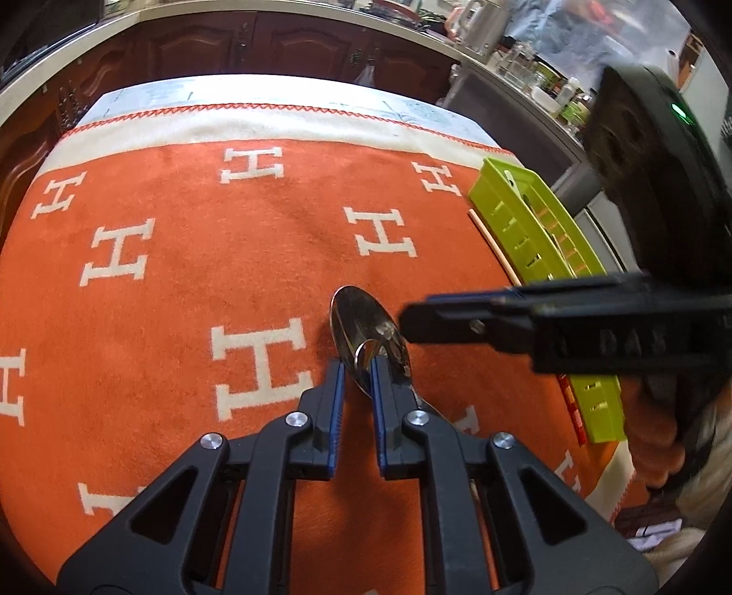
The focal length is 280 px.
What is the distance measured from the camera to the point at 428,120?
1.202 ft

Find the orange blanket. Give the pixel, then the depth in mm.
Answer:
(183, 320), 117 mm

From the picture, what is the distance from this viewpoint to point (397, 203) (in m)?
0.214

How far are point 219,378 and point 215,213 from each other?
0.101m

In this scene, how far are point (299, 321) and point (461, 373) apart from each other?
9.8 cm

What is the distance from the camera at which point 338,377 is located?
105 mm

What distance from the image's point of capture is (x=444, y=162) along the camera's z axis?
0.929 feet

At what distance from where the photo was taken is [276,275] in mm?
147

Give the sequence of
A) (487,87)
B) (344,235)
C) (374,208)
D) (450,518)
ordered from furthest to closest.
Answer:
1. (487,87)
2. (374,208)
3. (344,235)
4. (450,518)

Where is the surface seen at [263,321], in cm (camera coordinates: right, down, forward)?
(-4.7, 1.7, 13.2)

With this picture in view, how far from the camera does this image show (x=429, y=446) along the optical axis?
6.7 cm

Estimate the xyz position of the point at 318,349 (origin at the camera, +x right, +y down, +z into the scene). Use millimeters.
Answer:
(-20, 30, 134)

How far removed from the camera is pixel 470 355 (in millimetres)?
163

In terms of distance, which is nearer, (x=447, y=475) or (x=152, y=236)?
(x=447, y=475)

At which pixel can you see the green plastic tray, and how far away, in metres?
(540, 229), 0.195 metres

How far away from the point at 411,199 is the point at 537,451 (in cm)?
21.8

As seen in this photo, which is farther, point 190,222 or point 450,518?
point 190,222

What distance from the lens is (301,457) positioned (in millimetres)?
68
